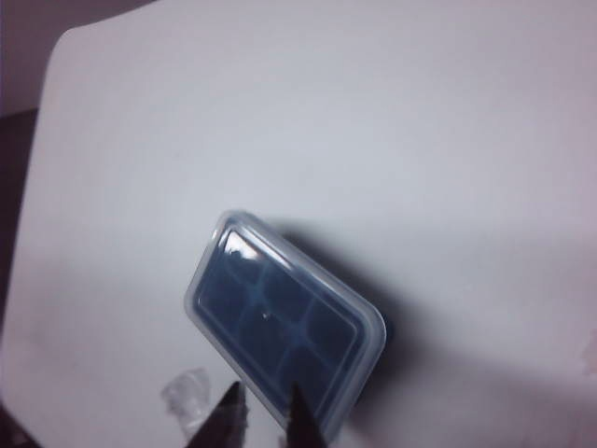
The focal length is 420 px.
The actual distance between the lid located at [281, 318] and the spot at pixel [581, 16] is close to 0.18 metres.
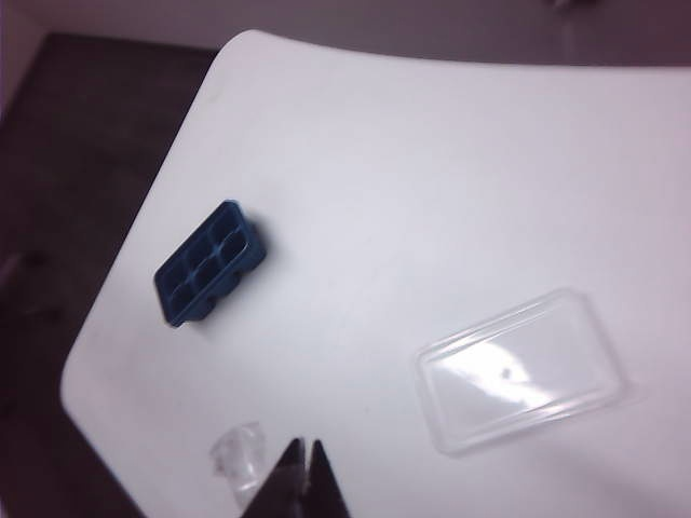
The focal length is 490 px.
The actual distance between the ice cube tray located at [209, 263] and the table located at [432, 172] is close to 0.21 metres.
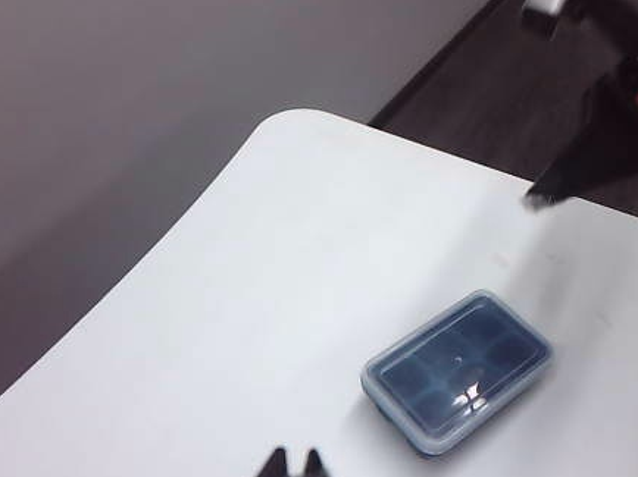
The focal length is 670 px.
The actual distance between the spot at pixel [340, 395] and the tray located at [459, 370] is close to 0.08 metres.
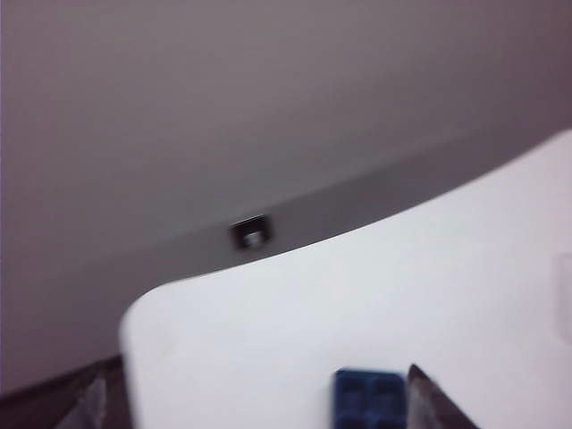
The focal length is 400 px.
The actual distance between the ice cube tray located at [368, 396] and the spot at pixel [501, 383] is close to 0.13 metres.
